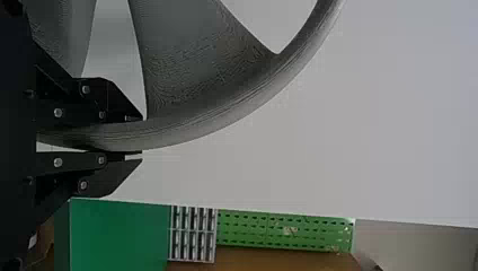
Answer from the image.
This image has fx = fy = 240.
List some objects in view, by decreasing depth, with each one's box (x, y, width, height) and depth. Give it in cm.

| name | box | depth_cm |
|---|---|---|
| green perforated panel | [218, 210, 137, 42] | 131.6 |
| metal grid rack | [168, 207, 50, 56] | 114.3 |
| green box | [55, 199, 115, 72] | 48.0 |

